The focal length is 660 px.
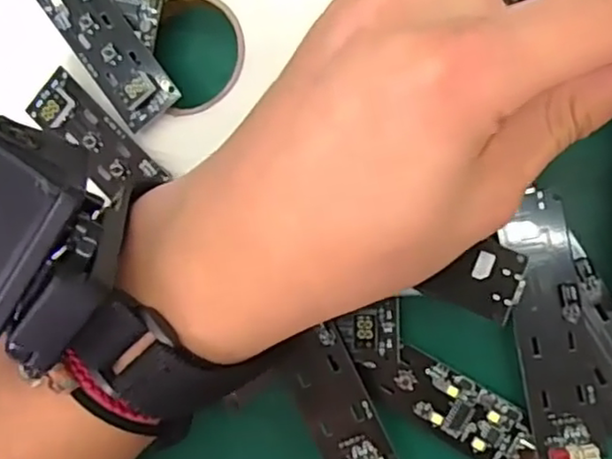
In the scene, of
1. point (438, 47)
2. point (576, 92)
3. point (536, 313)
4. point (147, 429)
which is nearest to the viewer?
point (438, 47)

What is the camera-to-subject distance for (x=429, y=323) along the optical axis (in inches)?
9.64

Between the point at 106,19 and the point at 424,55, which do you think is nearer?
the point at 424,55

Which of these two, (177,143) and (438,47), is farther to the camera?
(177,143)

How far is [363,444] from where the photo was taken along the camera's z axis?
234 mm

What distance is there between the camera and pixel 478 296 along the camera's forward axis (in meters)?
0.216

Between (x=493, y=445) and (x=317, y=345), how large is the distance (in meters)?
0.069

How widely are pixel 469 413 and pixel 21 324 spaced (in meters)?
0.153

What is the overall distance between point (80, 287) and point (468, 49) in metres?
0.108

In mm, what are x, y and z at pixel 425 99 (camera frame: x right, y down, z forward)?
(26, -28, 143)

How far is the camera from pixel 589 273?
9.05 inches

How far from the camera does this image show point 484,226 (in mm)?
172

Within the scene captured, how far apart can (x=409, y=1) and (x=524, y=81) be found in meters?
0.034

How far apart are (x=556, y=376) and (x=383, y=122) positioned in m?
0.129

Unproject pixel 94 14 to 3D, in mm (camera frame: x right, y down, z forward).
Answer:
(-79, -80, 240)

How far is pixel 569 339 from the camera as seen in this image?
0.756 feet

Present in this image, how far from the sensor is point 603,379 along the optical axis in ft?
0.763

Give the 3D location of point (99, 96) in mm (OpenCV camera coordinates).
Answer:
(-77, -49, 242)

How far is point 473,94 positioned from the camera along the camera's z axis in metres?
0.143

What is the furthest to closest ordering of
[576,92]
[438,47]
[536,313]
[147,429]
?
[536,313] > [147,429] > [576,92] > [438,47]

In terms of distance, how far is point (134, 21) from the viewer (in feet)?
0.785

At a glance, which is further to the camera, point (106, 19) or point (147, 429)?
point (106, 19)

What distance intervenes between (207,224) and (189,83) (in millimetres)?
92
